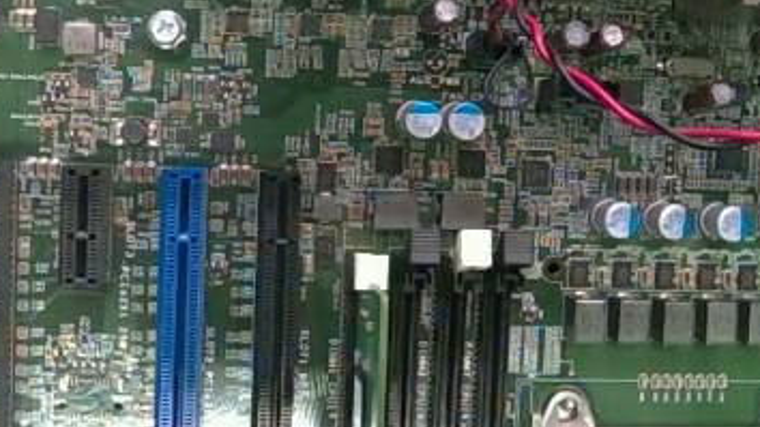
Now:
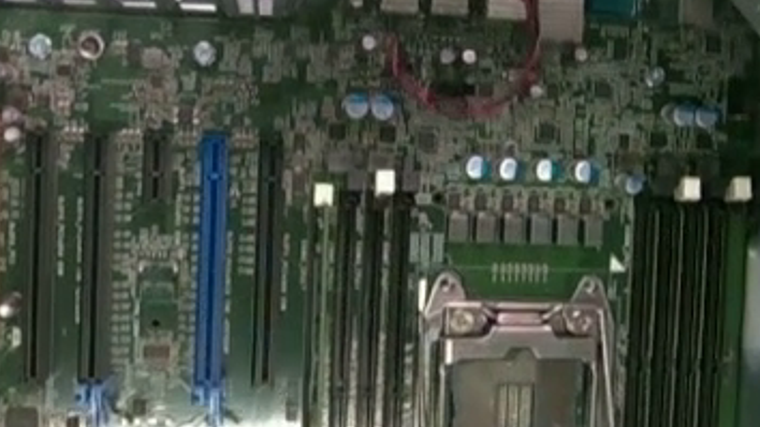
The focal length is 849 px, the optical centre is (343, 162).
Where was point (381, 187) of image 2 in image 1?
[468, 256]
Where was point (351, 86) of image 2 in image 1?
[411, 86]
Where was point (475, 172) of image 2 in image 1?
[619, 228]
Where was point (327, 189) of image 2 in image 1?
[377, 260]
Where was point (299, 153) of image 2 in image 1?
[326, 196]
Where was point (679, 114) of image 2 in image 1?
out of view
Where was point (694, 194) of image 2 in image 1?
out of view
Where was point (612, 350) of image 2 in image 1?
out of view
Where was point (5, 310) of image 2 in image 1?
out of view
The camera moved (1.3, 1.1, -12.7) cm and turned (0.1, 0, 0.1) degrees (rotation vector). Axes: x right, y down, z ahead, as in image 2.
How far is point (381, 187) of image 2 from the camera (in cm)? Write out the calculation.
Same point in image 1: (468, 256)
Lens distortion: small
With the camera's turn undone = (468, 256) rotated by (-0.1, 0, -0.1) degrees = (468, 257)
Disparity in x = 468 - 381 = 87 px
Pixels from centre = 468 - 343 = 125 px
Depth = (focal length * move right - pixels from centre * move ahead) / disparity = (849 * 1.3 - 125 * (-12.7)) / 87 = (1103.7 - (-1587.5)) / 87 = 2691.2 / 87 = 30.9 cm
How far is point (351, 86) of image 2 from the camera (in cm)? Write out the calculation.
Same point in image 1: (411, 86)
Lens distortion: small
With the camera's turn undone = (411, 86) rotated by (-0.1, 0, -0.1) degrees = (411, 87)
Disparity in x = 411 - 351 = 60 px
Pixels from centre = 411 - 343 = 68 px
Depth = (focal length * move right - pixels from centre * move ahead) / disparity = (849 * 1.3 - 68 * (-12.7)) / 60 = (1103.7 - (-863.6)) / 60 = 1967.3 / 60 = 32.8 cm
